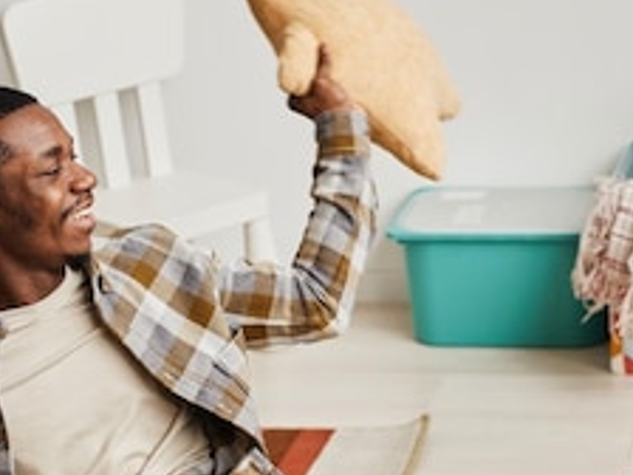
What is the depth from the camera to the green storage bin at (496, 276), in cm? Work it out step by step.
Opposite edges: (386, 232), (582, 232)
Physical size parallel to the image plane ≈ 32.5 cm
Size in pixels = 582 − 386 = 196 px
Focal length ≈ 2090 px
Depth = focal length × physical size ÷ size in pixels = 2090 × 32.5 ÷ 196 = 346.6 cm
